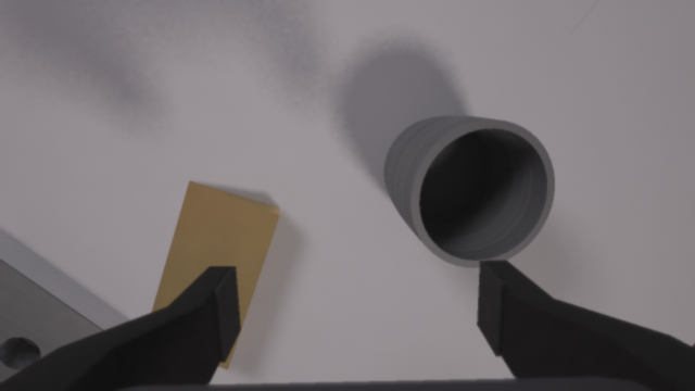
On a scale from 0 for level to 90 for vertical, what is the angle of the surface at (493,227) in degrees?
88
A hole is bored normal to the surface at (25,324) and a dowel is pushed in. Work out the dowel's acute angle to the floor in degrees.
90
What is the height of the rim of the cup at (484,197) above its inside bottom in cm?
6
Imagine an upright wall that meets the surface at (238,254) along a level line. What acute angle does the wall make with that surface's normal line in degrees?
17
